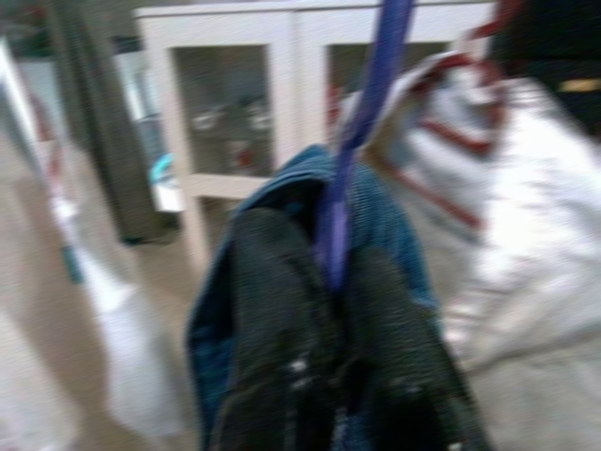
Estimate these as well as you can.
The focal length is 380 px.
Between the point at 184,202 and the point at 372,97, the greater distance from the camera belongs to the point at 184,202.
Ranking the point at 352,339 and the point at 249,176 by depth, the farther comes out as the point at 249,176.
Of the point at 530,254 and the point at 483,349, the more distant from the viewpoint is the point at 483,349.
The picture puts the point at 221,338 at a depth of 0.13 meters.
